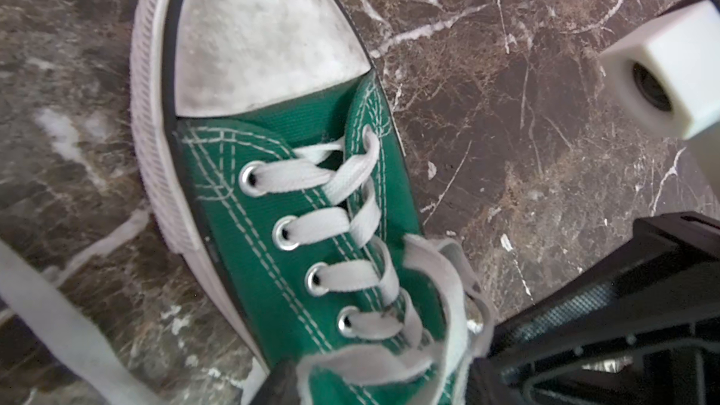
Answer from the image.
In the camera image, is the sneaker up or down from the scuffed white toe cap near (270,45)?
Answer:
down
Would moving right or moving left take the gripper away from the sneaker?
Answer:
right
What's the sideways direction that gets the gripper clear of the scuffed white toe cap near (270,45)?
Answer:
right
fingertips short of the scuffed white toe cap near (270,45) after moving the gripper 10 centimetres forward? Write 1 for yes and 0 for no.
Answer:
0
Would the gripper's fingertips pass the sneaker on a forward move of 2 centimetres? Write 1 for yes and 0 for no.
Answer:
0
